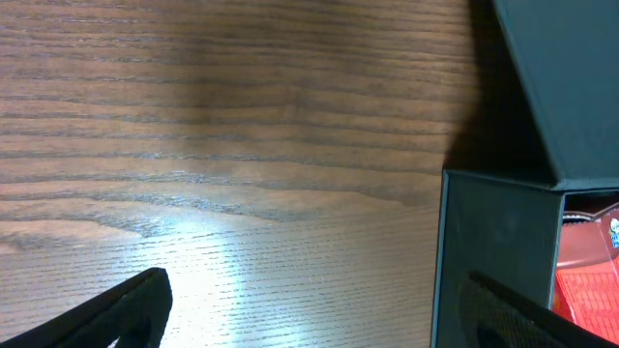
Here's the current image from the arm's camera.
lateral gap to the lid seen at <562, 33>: Right 132 mm
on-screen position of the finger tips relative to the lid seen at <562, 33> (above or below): Below
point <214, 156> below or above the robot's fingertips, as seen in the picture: Above
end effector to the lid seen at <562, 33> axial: 109 mm
